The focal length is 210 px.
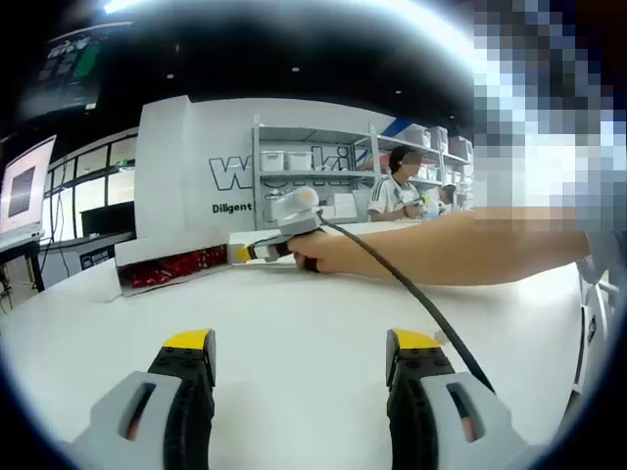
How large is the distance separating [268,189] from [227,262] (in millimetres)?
2137

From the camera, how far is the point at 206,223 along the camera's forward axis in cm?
233.1

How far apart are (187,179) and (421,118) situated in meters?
4.254

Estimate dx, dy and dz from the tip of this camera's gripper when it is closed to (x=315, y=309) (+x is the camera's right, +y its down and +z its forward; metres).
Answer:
(0.008, 0.034, 0.113)

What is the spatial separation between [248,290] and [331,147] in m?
2.878

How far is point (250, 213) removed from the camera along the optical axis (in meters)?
2.515

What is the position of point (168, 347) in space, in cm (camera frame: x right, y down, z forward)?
(-6.9, 5.3, 7.3)

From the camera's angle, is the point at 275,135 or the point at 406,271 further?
the point at 275,135

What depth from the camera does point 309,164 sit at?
7.324 feet

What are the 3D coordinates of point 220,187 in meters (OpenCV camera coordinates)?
(-1.121, -0.638, 2.356)

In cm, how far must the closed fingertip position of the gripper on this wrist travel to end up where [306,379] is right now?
5.1

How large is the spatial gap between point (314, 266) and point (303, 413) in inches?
11.21

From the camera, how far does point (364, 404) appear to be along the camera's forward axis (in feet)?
0.318

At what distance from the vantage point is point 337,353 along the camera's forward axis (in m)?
0.155

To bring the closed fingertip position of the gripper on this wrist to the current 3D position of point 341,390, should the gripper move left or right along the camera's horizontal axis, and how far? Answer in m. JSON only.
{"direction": "right", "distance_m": 0.023}

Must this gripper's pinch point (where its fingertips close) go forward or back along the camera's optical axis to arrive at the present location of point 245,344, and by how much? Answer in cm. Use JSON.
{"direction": "forward", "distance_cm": 4.5}

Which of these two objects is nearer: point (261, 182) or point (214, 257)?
point (214, 257)

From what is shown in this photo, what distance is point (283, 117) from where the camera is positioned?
2.542 meters

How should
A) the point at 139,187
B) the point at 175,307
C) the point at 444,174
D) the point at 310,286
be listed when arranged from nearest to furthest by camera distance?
the point at 175,307
the point at 310,286
the point at 139,187
the point at 444,174

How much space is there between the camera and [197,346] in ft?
0.265

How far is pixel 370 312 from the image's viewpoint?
221 mm

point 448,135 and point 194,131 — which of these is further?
point 448,135

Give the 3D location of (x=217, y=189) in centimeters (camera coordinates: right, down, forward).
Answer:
(-116.6, -61.3, 233.8)

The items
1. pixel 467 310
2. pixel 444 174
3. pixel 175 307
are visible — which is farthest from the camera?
pixel 444 174

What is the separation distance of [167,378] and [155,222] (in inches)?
107.51

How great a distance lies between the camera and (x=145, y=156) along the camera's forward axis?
6.126 ft

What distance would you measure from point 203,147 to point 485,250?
282.5 cm
